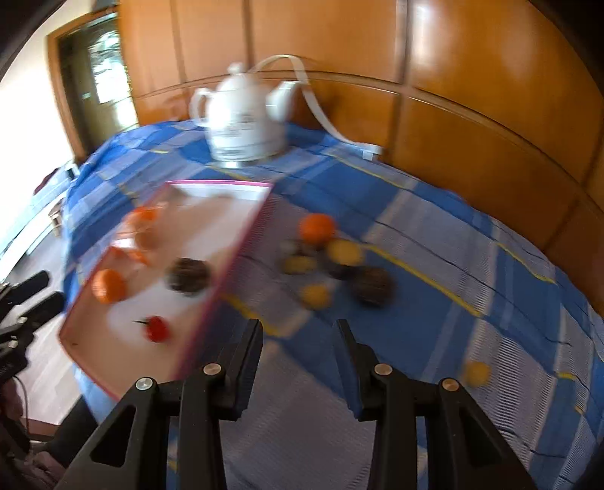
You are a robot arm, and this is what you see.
[request] What is the distance between the camera and the point at 364,386? Answer in a sentence.
[reply] In camera coordinates, the point at 364,386 has a depth of 7.3 centimeters.
[request] Which is farther away in this picture, the point at 412,371 or the point at 178,114? Answer in a sentence.
[reply] Between the point at 178,114 and the point at 412,371, the one that lies farther from the camera is the point at 178,114.
[request] The point at 269,290 further away than the point at 372,124? Write 1 for yes and 0 for no.
[reply] 0
